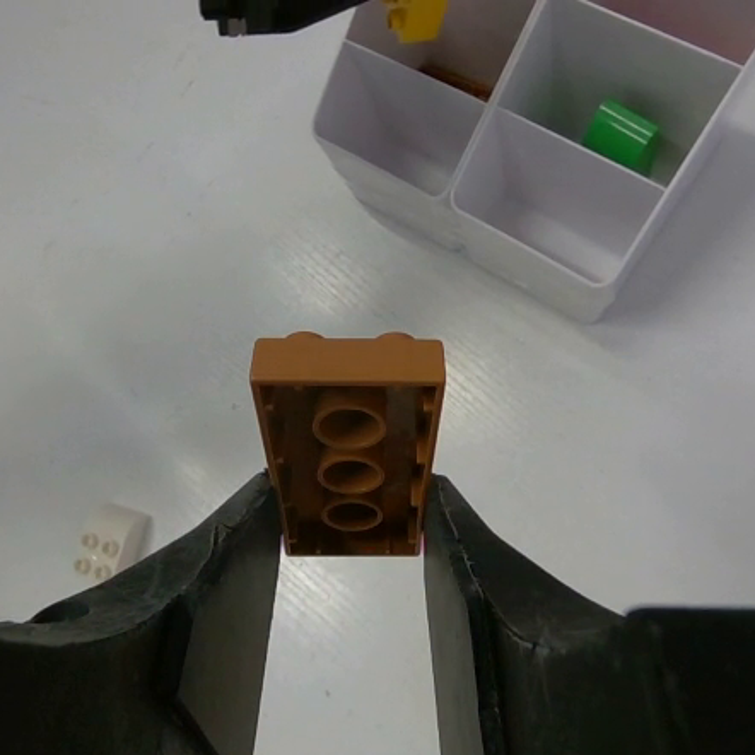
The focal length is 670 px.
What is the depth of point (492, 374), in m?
0.397
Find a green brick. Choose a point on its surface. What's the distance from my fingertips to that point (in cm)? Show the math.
Where the fingertips would meet: at (351, 489), depth ≈ 14.9 cm
Green brick: at (626, 137), depth ≈ 33.0 cm
Forward = object depth - fingertip depth = 33.0 - 14.9 = 18.1 cm
Right of the fingertips ≈ 12.9 cm
Down from the fingertips ≈ -15.1 cm
Straight-line distance = sqrt(forward^2 + right^2 + down^2) = sqrt(18.1^2 + 12.9^2 + (-15.1)^2) = 26.9 cm
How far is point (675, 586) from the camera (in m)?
0.352
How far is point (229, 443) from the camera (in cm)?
43.3
